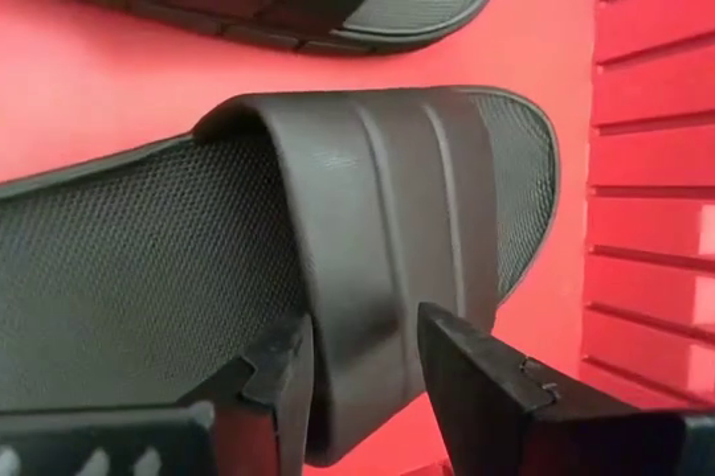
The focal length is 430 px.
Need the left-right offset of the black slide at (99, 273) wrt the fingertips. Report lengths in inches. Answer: 3.1 to the left
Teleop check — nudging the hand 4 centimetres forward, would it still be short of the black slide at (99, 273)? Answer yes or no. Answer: no
